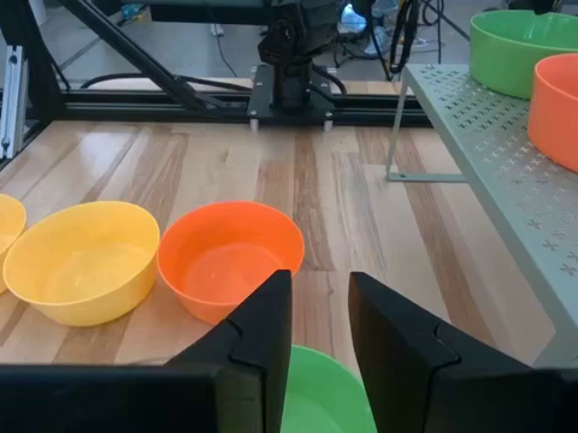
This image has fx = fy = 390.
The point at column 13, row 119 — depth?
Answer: around 51.4 cm
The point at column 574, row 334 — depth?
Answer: around 16.3 cm
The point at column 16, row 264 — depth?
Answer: around 30.6 cm
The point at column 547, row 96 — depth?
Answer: around 24.6 cm
